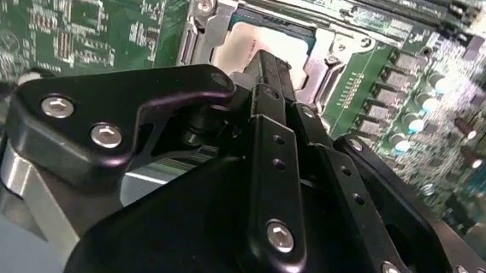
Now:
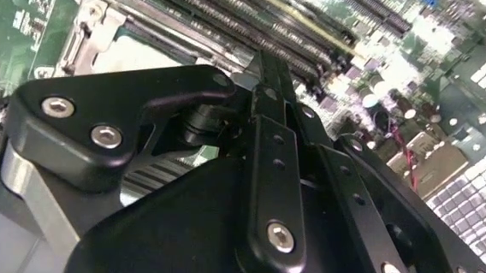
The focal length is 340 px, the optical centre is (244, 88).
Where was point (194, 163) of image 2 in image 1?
hidden
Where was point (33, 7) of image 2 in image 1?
[146, 16]
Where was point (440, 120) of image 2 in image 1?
out of view
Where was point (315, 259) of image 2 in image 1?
on the gripper
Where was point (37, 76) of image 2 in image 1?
hidden
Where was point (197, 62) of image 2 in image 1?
[316, 33]
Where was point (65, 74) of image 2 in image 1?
hidden
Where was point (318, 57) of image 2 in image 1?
out of view
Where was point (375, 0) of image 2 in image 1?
out of view
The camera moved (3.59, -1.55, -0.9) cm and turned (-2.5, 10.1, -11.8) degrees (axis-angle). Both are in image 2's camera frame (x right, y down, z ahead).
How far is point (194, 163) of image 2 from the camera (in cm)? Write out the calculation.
In image 1: hidden, so can't triangulate
Depth ≈ 21.8 cm
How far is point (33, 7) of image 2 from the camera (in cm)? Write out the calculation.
In image 1: (146, 16)
Lens distortion: small
Corrected for the turn = (146, 16) rotated by (2.5, -10.1, 11.8) degrees = (96, -31)
Disparity in x = 96 - 33 = 63 px
Pixels from centre = 96 - 244 = -148 px
Depth = (focal length × move right - pixels from centre × move ahead) / disparity = (340 × 3.59 - (-148) × (-0.9)) / 63 = (1220.6 - 133.2) / 63 = 1087.4 / 63 = 17.3 cm
